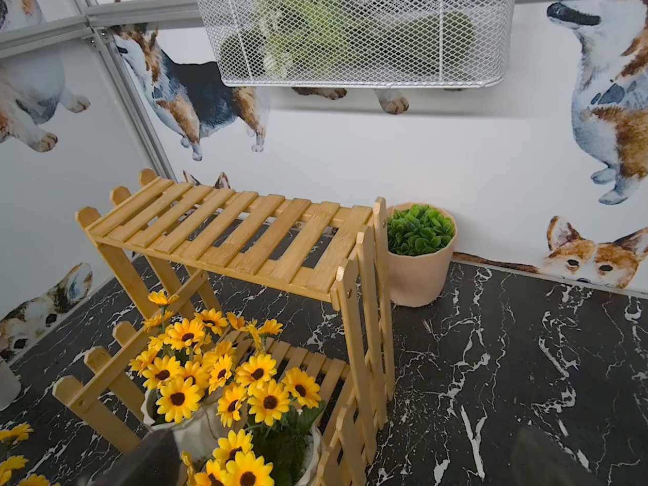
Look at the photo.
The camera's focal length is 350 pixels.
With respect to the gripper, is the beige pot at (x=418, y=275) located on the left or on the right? right
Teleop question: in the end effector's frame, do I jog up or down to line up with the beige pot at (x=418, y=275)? down
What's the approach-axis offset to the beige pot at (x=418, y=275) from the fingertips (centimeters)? 38.9 cm
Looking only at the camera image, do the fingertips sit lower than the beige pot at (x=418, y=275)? yes
